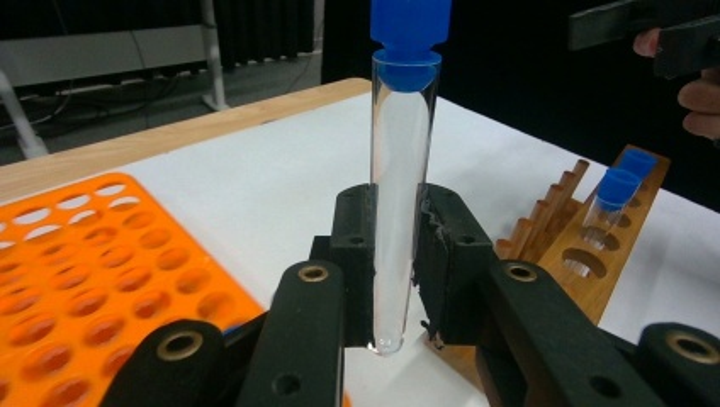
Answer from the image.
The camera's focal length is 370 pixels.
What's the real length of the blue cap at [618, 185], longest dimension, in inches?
0.9 inches or so.
